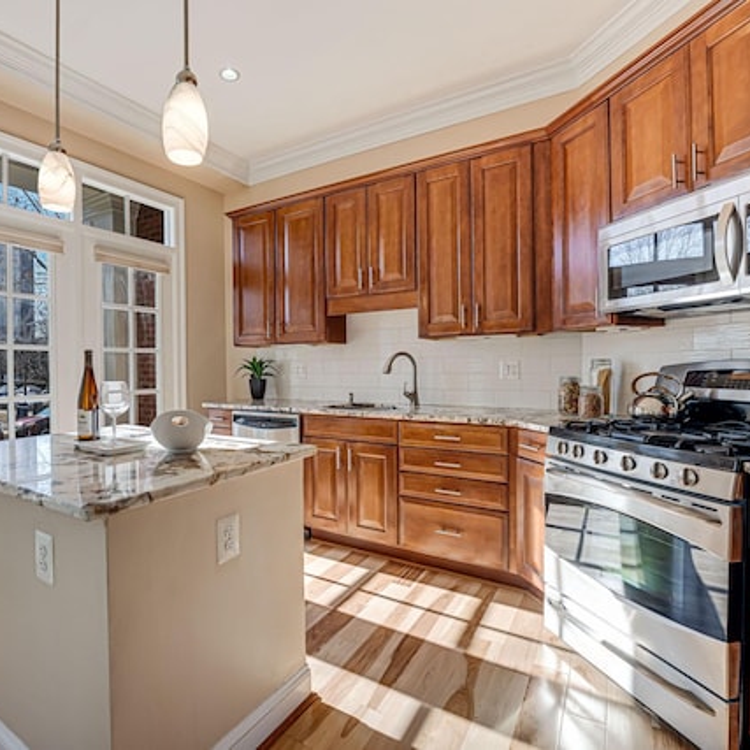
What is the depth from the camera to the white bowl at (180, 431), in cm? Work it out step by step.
Opposite edges: (150, 428), (210, 428)
Real size parallel to the image plane ≈ 18.9 cm
Size in the image = 210 - 150 = 60 px
Focal length ≈ 510 px
Depth = focal length × real size / size in the image = 510 × 18.9 / 60 = 160.7 cm
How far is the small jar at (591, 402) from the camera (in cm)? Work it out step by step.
Opposite edges: (591, 386), (591, 419)
Real size parallel to the image plane ≈ 16.9 cm
Size in the image = 419 - 386 = 33 px
Depth = focal length × real size / size in the image = 510 × 16.9 / 33 = 261.2 cm
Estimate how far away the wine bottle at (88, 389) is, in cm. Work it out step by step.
Opposite edges: (88, 349), (88, 440)
Real size parallel to the image plane ≈ 32.5 cm
Size in the image = 440 - 349 = 91 px
Depth = focal length × real size / size in the image = 510 × 32.5 / 91 = 182.1 cm
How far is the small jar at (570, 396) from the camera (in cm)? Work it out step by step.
Opposite edges: (570, 376), (568, 417)
Real size parallel to the image plane ≈ 22.7 cm
Size in the image = √((570 - 568)² + (417 - 376)²) = 41 px
Depth = focal length × real size / size in the image = 510 × 22.7 / 41 = 282.4 cm
